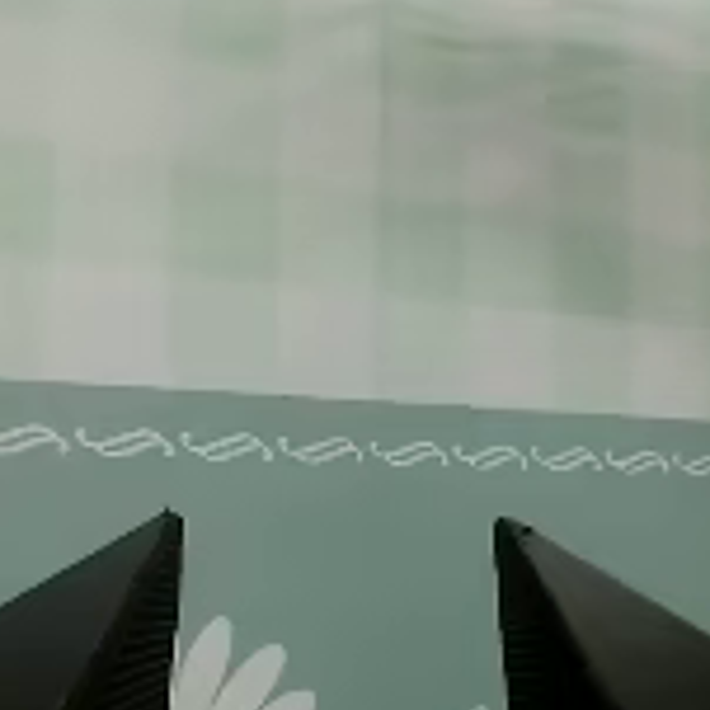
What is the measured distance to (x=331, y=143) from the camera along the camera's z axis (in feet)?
1.352

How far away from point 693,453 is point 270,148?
0.693 ft

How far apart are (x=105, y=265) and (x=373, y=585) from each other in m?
0.141

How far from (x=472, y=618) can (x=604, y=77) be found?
0.754ft

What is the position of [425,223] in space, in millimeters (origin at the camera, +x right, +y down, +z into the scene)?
(26, -49, 423)

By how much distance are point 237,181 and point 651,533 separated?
0.211 meters

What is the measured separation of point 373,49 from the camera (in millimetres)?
427

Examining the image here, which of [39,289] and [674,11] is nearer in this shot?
[39,289]

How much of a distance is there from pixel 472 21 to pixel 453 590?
0.726ft

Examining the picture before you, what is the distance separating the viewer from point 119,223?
0.373m

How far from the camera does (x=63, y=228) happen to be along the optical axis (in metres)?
0.365

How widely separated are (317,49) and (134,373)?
0.141 m

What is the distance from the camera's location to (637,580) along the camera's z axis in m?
0.437

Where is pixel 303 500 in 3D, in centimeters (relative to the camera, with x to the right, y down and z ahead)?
(-1.8, 5.0, 38.4)

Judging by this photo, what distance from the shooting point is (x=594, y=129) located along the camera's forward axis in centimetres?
46.6

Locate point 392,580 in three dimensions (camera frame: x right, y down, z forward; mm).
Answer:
(13, 79, 393)

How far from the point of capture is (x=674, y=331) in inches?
18.36

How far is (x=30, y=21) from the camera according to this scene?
37.2 centimetres

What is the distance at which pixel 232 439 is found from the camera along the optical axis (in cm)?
37.6
